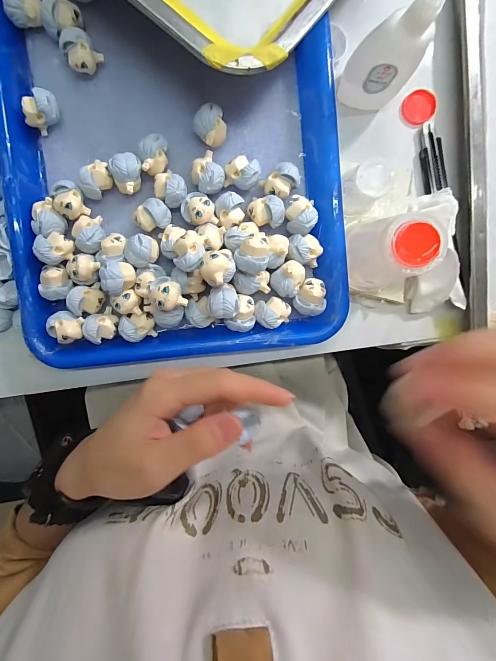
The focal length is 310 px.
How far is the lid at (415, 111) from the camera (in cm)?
25.2
